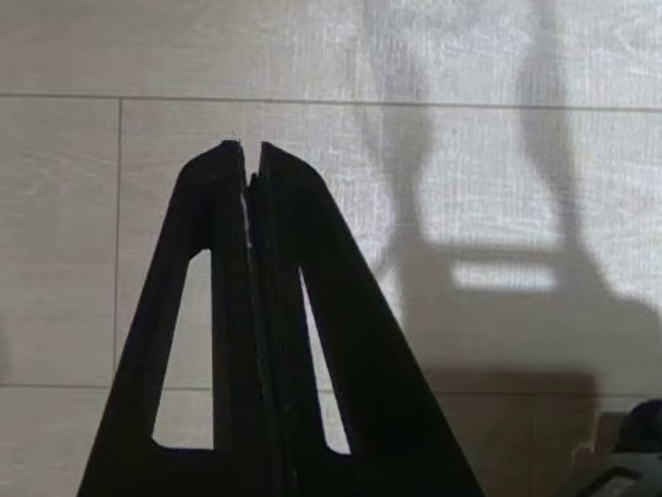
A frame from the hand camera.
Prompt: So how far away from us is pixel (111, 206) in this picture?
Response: approx. 60.9 centimetres

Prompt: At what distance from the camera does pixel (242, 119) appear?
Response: approx. 62.4 centimetres

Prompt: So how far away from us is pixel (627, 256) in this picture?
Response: approx. 67.4 centimetres

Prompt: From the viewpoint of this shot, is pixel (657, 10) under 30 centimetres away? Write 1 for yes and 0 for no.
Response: 0

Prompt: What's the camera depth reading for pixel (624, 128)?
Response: approx. 67.4 centimetres

